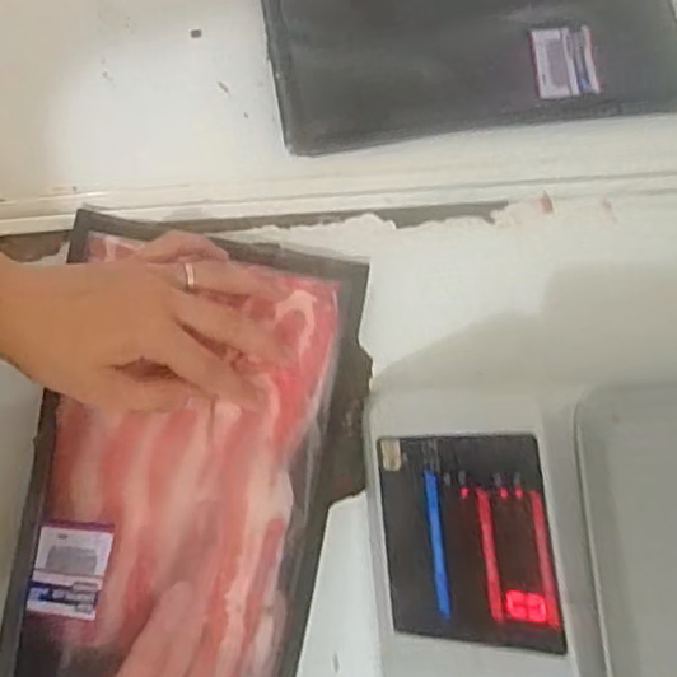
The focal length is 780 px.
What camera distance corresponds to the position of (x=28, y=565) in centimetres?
45.9

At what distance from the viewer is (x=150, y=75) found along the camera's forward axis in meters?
0.535

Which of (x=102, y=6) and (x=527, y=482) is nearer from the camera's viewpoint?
(x=527, y=482)

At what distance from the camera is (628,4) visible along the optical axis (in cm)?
59.1

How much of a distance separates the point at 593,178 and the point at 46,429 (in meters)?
0.420

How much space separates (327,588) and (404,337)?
165 mm

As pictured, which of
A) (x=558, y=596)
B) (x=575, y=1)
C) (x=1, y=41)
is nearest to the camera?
(x=558, y=596)

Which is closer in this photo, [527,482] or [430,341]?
[527,482]

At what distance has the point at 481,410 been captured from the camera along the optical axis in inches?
19.19

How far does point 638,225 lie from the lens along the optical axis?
1.939 feet

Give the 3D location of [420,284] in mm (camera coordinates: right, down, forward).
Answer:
(54, -40, 550)

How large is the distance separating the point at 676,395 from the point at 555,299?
0.136 m

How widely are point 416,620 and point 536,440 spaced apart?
12.8 cm

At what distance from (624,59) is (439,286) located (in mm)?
227

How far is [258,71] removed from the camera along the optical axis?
54.4 cm

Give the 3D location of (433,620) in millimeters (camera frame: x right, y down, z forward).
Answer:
(50, 157, 493)

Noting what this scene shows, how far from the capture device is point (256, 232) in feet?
1.742

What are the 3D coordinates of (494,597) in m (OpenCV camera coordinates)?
(0.081, 0.138, 0.477)

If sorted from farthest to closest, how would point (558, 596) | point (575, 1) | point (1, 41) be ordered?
point (575, 1)
point (1, 41)
point (558, 596)

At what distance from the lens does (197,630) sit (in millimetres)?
444

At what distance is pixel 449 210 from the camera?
56.5 cm

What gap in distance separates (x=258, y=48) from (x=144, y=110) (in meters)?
0.096
